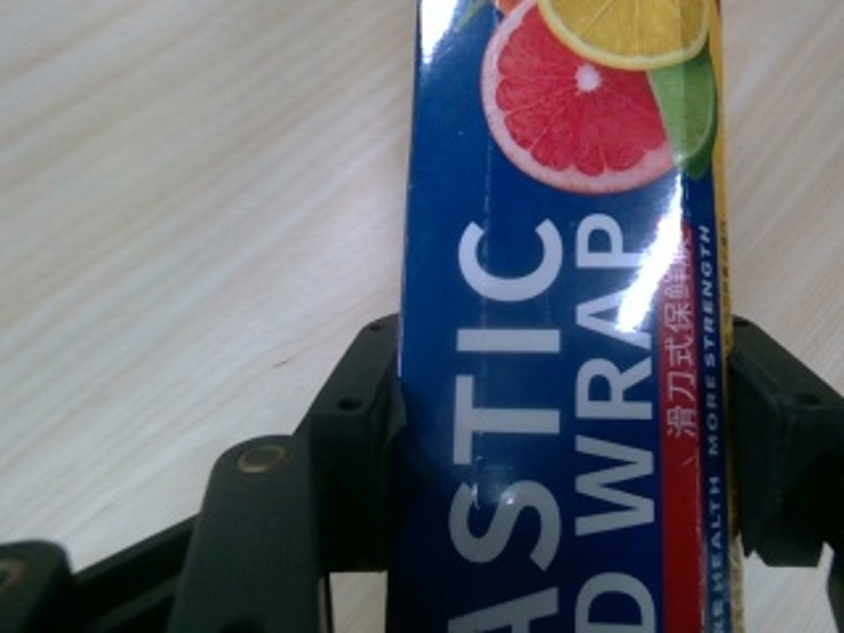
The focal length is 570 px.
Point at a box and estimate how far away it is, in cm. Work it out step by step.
Location: (560, 328)
Edges: (402, 316), (729, 316)
Apparent size = 729 - 402 = 327 px
Real size: about 4.8 cm
Depth = focal length * real size / apparent size = 570 * 4.8 / 327 = 8.4 cm
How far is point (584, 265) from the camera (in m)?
0.084
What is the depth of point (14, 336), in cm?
14.7
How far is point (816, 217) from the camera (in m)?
0.198
